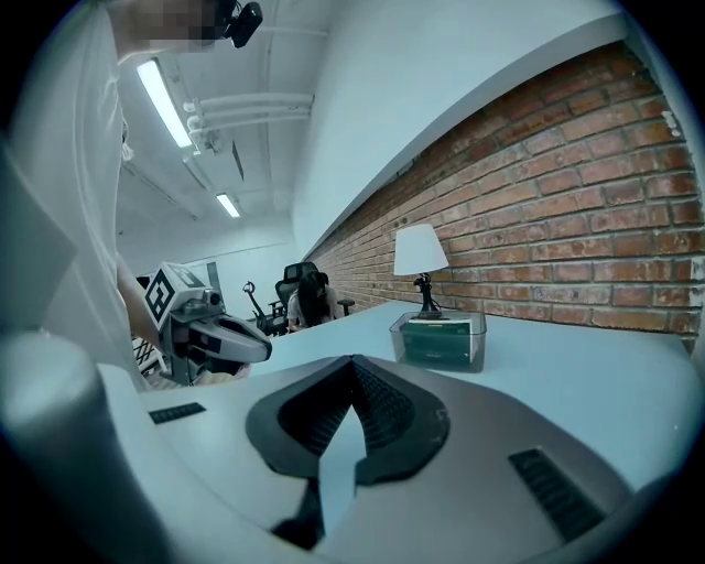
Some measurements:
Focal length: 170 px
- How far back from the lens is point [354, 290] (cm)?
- 167.3 centimetres
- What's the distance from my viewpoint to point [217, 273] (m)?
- 4.021 metres
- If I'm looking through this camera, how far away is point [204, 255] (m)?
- 3.852 metres
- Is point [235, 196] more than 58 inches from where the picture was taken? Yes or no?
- yes
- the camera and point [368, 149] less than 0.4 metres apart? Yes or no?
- no
